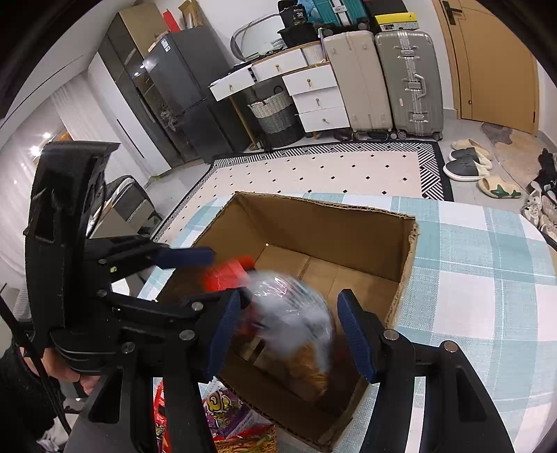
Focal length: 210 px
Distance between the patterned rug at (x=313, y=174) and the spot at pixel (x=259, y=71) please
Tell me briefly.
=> Somewhere around 86.2 cm.
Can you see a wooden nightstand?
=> nope
